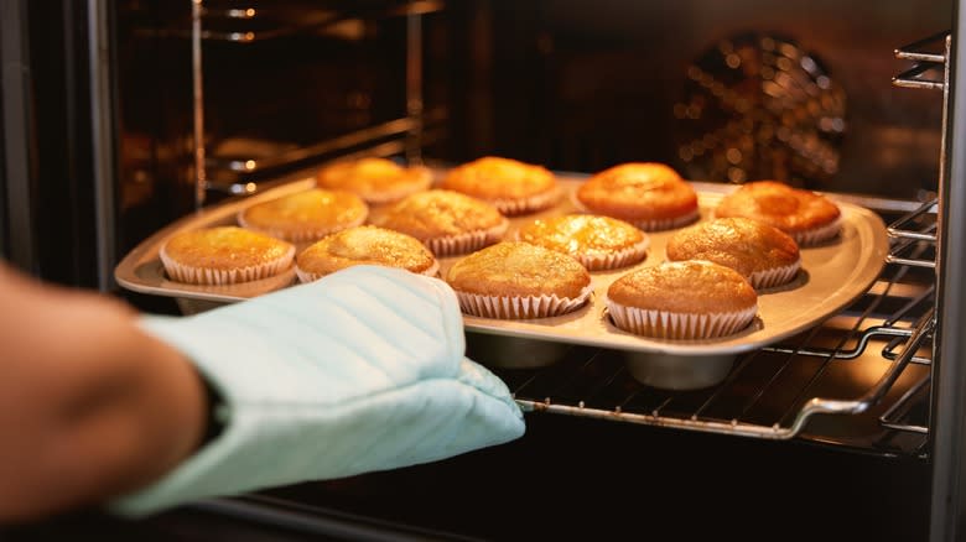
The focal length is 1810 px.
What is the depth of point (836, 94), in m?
1.138
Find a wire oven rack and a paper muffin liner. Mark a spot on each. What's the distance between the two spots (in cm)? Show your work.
Wire oven rack: pixel (804, 363), depth ≈ 100.1 cm
Paper muffin liner: pixel (679, 322), depth ≈ 91.3 cm
Offset across the image ≈ 8.2 cm
Depth offset = 100.1 − 91.3 = 8.8 cm
Total distance = √(offset across the image² + depth offset²) = √(8.2² + 8.8²) = 12.0 cm
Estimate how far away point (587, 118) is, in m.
1.221
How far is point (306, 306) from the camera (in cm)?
76.2
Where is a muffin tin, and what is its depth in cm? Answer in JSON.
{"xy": [592, 323], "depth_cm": 93.7}
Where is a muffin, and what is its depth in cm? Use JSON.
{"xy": [683, 301], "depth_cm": 91.4}
